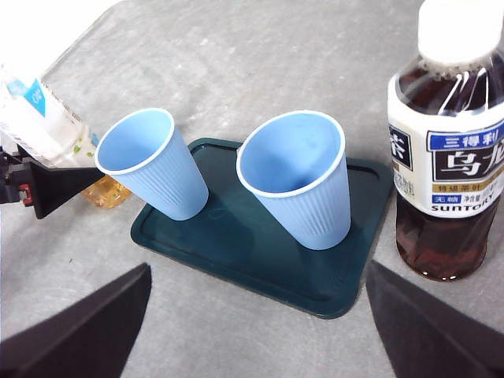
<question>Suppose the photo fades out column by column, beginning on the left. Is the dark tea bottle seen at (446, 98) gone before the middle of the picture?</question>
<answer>No</answer>
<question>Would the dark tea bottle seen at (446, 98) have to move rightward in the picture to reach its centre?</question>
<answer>No</answer>
